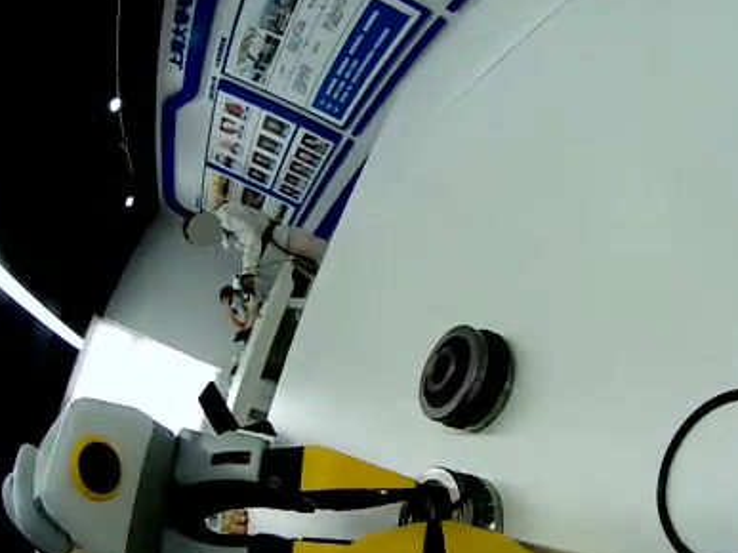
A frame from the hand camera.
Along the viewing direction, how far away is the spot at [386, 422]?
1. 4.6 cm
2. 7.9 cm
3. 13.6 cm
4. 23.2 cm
4

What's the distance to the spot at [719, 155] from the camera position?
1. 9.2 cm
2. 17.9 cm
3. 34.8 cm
1

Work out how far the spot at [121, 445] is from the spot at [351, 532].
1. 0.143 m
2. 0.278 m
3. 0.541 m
1

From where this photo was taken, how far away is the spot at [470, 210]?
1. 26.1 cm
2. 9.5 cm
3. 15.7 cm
1

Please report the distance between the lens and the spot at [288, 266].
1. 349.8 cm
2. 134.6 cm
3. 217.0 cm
3

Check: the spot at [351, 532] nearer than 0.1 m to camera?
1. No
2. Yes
1

